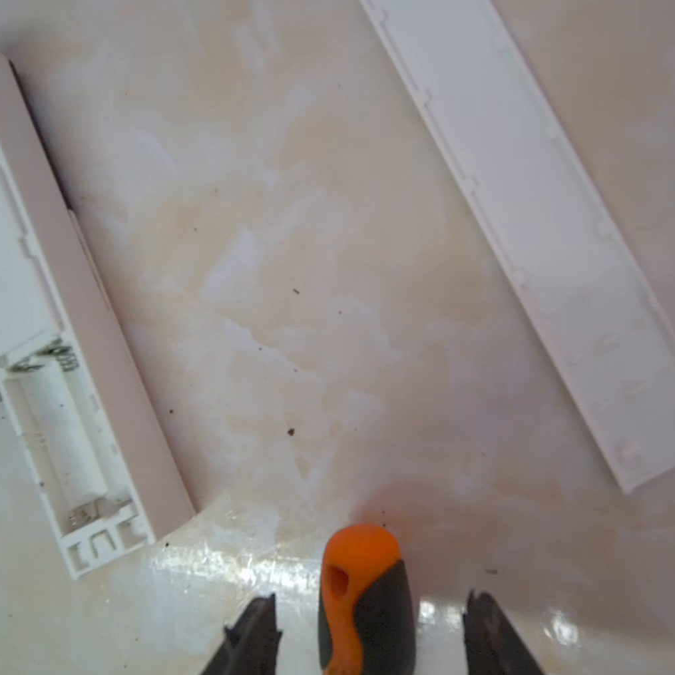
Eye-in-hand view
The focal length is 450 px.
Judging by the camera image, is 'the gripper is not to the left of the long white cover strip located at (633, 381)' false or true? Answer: false
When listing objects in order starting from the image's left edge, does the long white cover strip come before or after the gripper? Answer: after
